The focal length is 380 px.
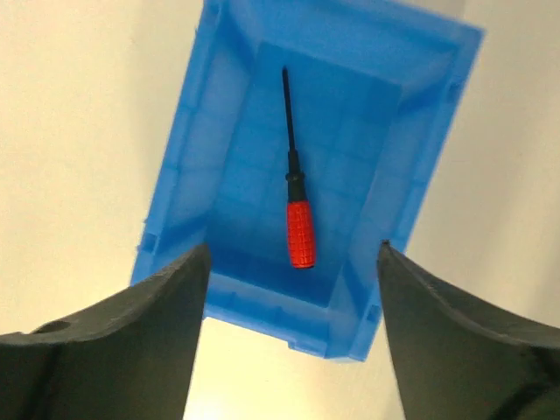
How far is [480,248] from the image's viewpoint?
0.33 m

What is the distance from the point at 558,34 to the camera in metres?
0.30

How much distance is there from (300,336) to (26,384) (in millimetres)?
251

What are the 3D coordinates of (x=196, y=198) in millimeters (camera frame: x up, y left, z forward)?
(9, 61, 279)

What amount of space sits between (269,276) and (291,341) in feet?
0.21

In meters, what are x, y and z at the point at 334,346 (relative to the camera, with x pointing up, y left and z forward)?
(-0.097, -0.039, 0.268)

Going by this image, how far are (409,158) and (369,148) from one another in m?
0.08

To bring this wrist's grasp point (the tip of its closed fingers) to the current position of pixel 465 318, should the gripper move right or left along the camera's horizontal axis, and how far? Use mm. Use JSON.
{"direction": "right", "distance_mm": 32}

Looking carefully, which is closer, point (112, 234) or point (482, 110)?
point (482, 110)

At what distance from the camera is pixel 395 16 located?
0.657 feet

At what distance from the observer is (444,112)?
0.21 meters

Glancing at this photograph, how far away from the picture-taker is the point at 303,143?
1.046 feet

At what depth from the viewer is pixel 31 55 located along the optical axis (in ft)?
1.09

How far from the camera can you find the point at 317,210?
0.33 metres

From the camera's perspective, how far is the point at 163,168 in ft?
0.73

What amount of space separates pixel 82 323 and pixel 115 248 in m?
0.29

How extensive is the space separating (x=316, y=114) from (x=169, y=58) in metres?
0.13

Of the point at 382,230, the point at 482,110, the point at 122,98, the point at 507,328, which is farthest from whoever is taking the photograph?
the point at 122,98

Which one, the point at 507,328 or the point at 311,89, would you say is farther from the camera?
the point at 311,89

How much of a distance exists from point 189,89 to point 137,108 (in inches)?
5.20

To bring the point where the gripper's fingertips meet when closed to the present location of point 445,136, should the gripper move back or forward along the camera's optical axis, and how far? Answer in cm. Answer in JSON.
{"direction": "forward", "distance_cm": 6.4}

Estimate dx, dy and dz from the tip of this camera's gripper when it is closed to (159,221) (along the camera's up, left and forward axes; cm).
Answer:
(1.0, 7.8, 8.1)

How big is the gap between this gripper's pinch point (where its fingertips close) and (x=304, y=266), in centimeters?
17.2

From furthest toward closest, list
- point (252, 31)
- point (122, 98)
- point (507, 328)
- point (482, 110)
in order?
1. point (122, 98)
2. point (482, 110)
3. point (252, 31)
4. point (507, 328)

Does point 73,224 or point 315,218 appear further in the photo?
point 73,224

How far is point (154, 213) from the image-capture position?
9.05 inches

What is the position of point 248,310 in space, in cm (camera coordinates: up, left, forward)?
(-7.8, 2.5, 29.6)
